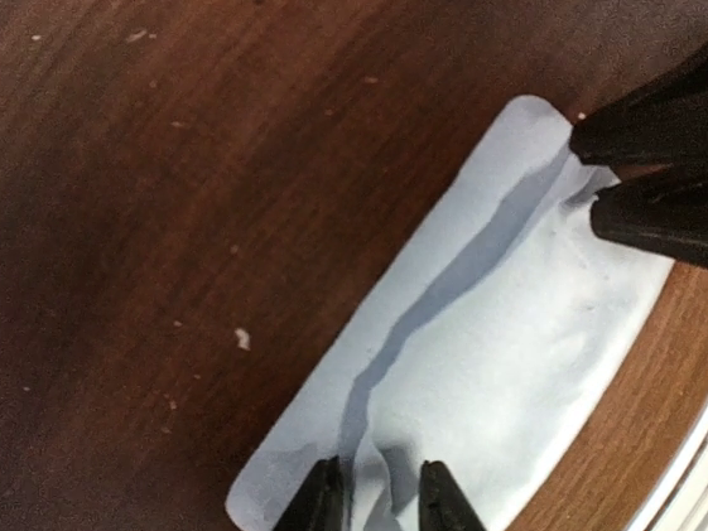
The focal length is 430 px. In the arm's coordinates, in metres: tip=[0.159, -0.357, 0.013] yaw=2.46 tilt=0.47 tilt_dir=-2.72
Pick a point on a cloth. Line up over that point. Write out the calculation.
Cloth: at (478, 357)
Where the gripper would land: (378, 476)
Error right in the image ≈ 0.025 m
Error up in the image ≈ 0.029 m
Image right, in the arm's axes = (cos(yaw), sin(yaw)) = (cos(2.46), sin(2.46)) = (-0.777, 0.630)
Image up, in the arm's axes = (-sin(yaw), cos(yaw)) = (-0.630, -0.777)
Move = error right · image right + error up · image up = 0.025 · (-0.777, 0.630) + 0.029 · (-0.630, -0.777) = (-0.038, -0.007) m
Goal = tip + move = (0.159, -0.357) + (-0.038, -0.007) = (0.121, -0.364) m
Length of the move = √((-0.038)² + (-0.007)²) = 0.039 m
Lined up already (within 0.02 m)? 0.039 ≥ 0.02, so no
